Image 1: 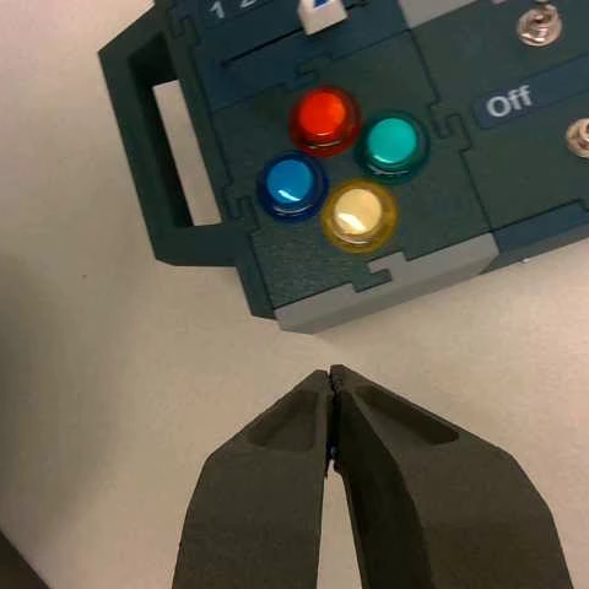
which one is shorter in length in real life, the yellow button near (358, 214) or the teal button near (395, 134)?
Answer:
the teal button
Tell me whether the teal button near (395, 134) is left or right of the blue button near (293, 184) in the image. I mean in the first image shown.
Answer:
right
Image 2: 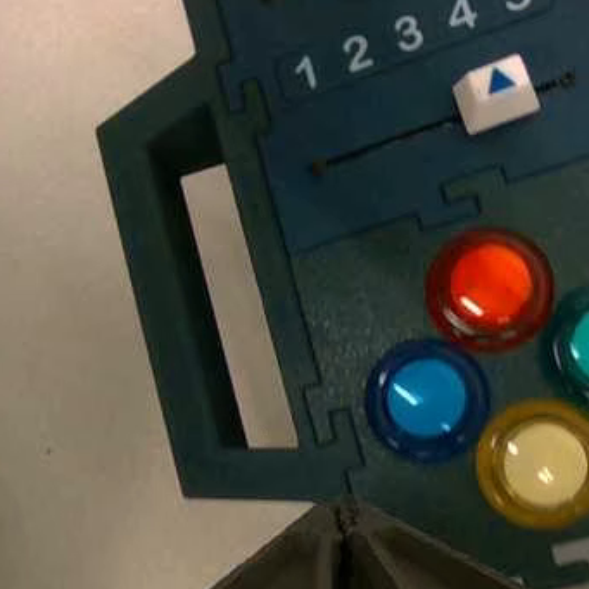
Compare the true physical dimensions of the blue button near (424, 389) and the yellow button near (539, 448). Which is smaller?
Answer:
the blue button
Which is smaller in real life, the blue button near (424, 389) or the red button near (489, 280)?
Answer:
the blue button
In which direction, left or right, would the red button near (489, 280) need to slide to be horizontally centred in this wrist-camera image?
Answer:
left
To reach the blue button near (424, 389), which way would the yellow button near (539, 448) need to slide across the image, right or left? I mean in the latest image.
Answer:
left
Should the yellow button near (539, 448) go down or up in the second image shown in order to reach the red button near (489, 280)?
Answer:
up
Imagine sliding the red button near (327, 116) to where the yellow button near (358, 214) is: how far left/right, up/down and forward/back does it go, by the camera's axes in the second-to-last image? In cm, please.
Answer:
1.3 cm to the right, 4.4 cm down, 0.6 cm back
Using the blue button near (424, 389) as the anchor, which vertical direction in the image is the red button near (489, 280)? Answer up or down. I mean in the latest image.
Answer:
up
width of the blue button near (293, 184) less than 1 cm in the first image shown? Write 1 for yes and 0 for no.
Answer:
0
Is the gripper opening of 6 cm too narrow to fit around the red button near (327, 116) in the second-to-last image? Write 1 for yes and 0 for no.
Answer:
0
